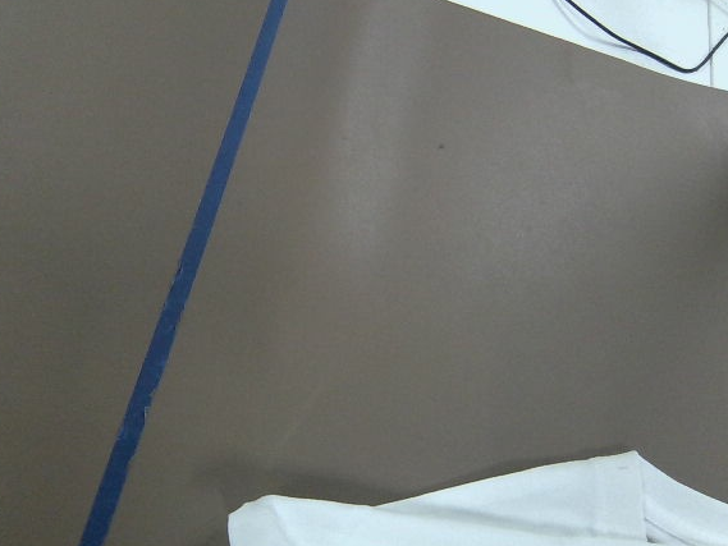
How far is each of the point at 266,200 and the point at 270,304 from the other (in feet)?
0.198

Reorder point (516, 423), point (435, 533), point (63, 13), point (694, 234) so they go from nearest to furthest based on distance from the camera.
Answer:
point (435, 533) → point (516, 423) → point (63, 13) → point (694, 234)

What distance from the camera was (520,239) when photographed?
35.6 centimetres

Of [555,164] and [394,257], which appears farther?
[555,164]

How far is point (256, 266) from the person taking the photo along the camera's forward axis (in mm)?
313

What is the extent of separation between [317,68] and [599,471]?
281mm

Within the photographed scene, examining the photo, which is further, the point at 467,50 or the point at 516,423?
the point at 467,50

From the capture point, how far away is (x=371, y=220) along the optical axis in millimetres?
338

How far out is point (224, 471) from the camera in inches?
10.79

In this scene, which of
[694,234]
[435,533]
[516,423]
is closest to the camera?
[435,533]

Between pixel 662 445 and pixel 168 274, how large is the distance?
282 millimetres

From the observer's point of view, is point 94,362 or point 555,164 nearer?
point 94,362

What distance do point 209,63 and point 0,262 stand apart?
0.524ft

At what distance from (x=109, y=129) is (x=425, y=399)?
0.730ft

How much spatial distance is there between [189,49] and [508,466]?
29.4 centimetres

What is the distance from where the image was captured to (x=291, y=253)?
320mm

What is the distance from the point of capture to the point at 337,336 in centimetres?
30.9

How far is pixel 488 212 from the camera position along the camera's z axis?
35.8 centimetres

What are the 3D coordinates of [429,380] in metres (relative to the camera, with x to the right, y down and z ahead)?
(0.034, 0.056, 0.313)

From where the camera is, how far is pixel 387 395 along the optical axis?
305mm

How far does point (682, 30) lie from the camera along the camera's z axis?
0.615 meters

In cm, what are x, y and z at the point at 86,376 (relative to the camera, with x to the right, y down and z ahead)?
(-12.9, 4.8, 27.4)

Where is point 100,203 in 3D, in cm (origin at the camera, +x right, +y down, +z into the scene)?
(-13.6, -3.6, 30.5)
